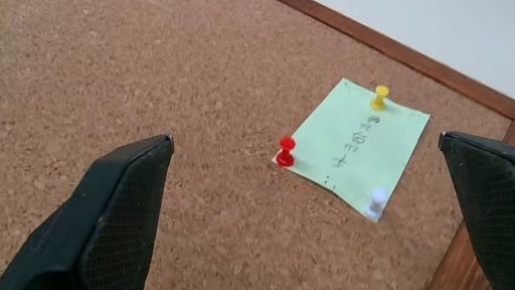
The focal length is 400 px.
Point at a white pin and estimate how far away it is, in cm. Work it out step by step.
Pixel: (380, 196)
Edges: (372, 219), (383, 188)
Span in the image = sqrt((383 - 372)^2 + (219 - 188)^2) = 33 px
Physical span ≈ 1.3 cm
Depth = focal length * physical span / span in the image = 400 * 1.3 / 33 = 15.8 cm
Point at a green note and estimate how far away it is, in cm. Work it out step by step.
Pixel: (354, 148)
Edges: (305, 119), (404, 169)
Span in the image = sqrt((404 - 305)^2 + (169 - 119)^2) = 111 px
Physical span ≈ 5.0 cm
Depth = focal length * physical span / span in the image = 400 * 5.0 / 111 = 18.0 cm
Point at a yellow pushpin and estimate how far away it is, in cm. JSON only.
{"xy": [378, 105], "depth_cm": 20.6}
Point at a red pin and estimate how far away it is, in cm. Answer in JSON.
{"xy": [285, 158], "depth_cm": 17.0}
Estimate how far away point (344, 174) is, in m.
0.17
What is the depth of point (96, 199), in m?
0.07
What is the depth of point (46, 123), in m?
0.17
